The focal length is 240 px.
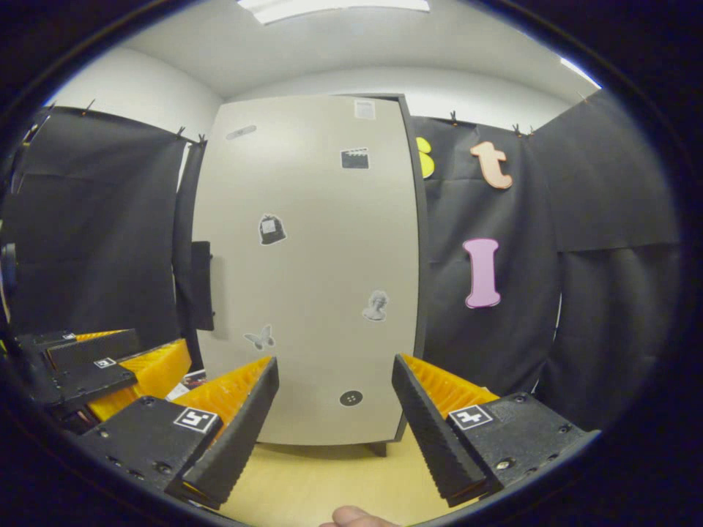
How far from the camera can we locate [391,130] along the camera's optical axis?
36.8cm

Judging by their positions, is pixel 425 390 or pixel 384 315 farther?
pixel 384 315

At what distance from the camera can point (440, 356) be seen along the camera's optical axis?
82.9 cm

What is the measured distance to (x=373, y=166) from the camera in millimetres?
361

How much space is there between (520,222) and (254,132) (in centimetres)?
105.0

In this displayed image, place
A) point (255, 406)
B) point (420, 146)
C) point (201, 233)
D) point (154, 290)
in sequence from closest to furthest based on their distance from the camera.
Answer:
point (255, 406) → point (201, 233) → point (154, 290) → point (420, 146)

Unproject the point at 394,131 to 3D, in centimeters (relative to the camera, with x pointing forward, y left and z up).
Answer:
(36.9, -8.6, 27.9)

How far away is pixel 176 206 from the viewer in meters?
0.921

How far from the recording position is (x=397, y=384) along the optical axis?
0.455 feet

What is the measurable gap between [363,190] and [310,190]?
3.26 inches

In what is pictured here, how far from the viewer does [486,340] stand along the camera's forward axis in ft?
2.664

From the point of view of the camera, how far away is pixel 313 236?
341 millimetres

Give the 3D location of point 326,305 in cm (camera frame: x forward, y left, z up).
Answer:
(34.3, 3.6, -7.1)

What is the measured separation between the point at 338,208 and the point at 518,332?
97.2 centimetres

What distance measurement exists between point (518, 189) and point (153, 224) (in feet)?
5.578

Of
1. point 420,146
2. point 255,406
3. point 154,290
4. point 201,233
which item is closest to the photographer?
point 255,406

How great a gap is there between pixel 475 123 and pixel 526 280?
3.093 feet

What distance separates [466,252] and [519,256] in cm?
26.3

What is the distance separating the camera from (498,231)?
2.784 feet

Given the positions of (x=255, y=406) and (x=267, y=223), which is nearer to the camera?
(x=255, y=406)

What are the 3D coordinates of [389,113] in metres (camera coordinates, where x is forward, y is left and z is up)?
(0.371, -0.084, 0.335)

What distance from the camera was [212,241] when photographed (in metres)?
0.311
